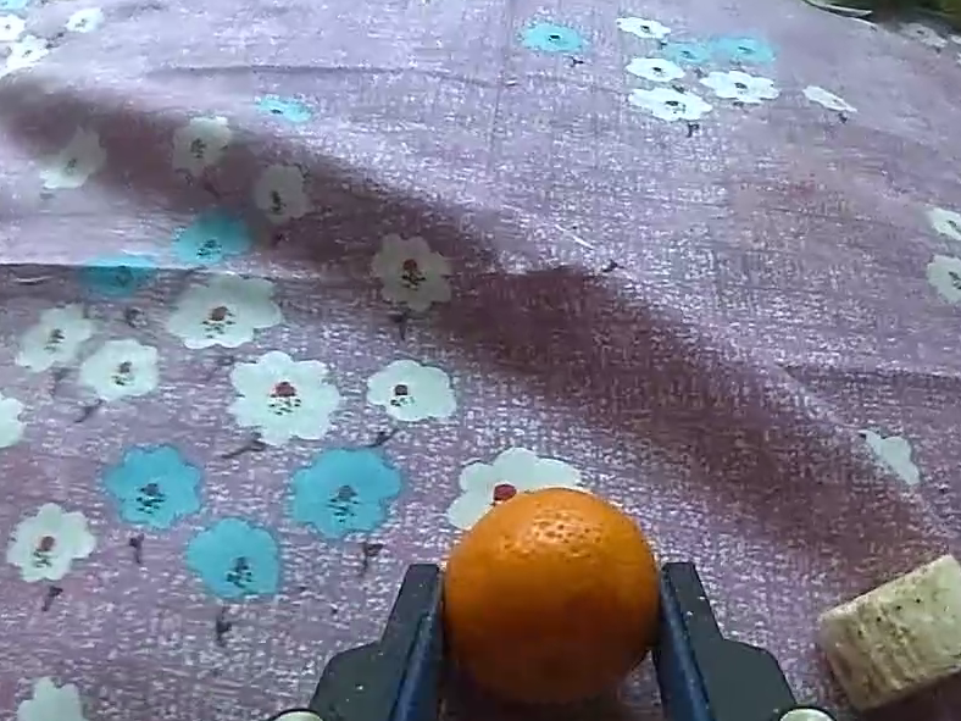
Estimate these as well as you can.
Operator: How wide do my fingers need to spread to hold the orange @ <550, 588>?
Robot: 33 millimeters
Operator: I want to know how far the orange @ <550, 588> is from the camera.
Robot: 106 millimeters
